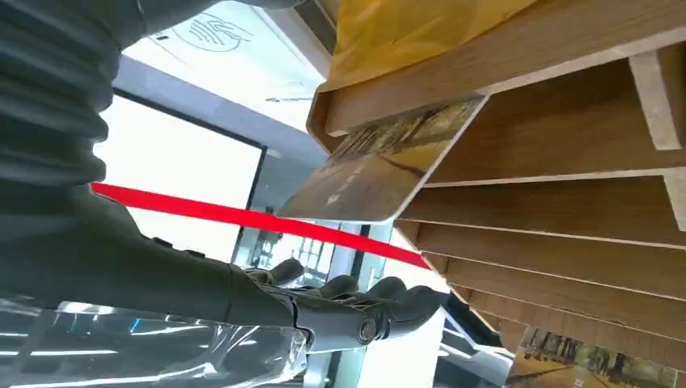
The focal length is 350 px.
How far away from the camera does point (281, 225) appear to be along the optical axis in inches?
41.51

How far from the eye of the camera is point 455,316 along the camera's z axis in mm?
1264
